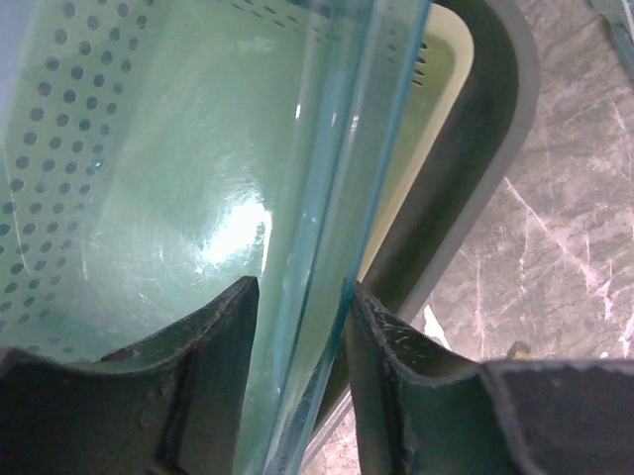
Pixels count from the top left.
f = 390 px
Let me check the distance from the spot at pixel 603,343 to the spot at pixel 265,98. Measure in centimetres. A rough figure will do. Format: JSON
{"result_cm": 25}
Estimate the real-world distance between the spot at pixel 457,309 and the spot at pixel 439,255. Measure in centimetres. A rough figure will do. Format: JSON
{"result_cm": 8}
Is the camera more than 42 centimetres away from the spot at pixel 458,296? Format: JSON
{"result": false}
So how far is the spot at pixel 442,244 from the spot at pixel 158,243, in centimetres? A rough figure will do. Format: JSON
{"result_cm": 19}
